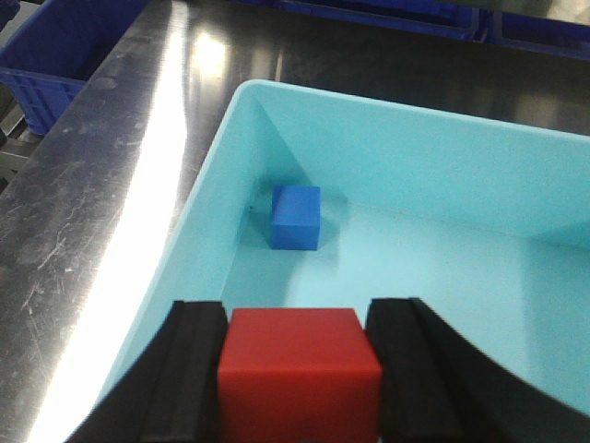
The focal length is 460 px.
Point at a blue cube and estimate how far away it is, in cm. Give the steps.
Pixel: (295, 217)
Opposite edges: (293, 249), (297, 185)
Span in pixels = sqrt((297 - 293)**2 + (249 - 185)**2) = 64 px
True span ~ 4.8 cm
Distance = focal length * true span / span in pixels = 460 * 4.8 / 64 = 34.5 cm
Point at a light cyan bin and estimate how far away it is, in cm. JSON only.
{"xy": [442, 166], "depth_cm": 32.3}
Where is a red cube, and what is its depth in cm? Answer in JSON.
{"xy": [300, 370], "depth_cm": 9.1}
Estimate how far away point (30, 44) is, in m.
0.877
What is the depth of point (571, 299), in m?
0.333
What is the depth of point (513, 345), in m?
0.310
